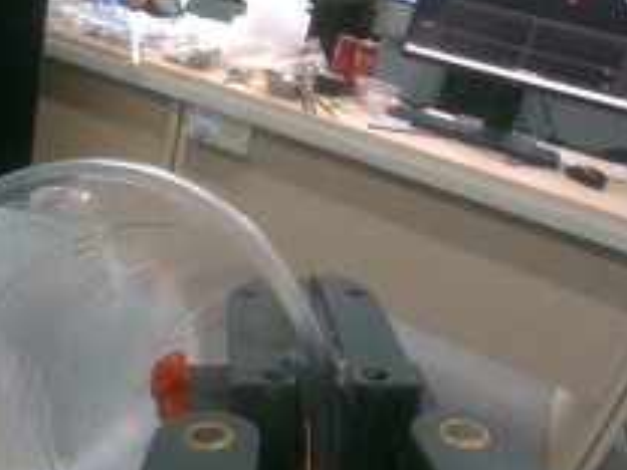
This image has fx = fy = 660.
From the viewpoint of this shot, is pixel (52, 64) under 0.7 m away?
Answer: no
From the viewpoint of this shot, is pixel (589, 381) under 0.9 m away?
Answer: no
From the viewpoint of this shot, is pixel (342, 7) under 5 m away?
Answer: yes
